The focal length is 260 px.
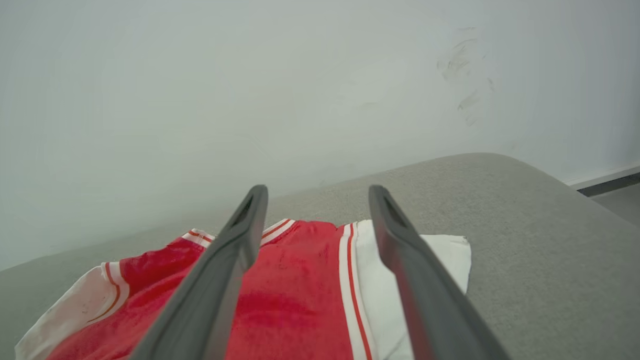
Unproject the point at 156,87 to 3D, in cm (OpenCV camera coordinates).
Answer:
(-32.5, -18.5, 49.2)

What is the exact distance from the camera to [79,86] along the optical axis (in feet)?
1.57

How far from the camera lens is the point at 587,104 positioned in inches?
22.73

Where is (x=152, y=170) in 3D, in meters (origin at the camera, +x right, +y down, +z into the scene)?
(-0.386, -0.022, 0.573)

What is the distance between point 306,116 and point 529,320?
467 millimetres

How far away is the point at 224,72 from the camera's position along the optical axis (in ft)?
1.61

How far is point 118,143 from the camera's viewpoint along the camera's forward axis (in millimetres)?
539

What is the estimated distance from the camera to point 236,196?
0.62m

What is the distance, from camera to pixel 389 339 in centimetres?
19.6

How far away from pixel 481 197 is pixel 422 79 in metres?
0.31

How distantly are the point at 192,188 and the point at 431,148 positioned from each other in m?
0.57

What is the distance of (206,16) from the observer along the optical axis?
17.58 inches

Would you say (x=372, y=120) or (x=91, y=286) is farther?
(x=372, y=120)

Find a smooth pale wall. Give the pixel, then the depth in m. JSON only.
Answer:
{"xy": [295, 71], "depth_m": 0.501}

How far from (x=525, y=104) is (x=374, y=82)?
1.157 ft

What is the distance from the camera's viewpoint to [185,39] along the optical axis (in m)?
0.46

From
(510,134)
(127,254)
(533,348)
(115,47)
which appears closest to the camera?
(533,348)

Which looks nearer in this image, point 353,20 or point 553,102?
point 353,20
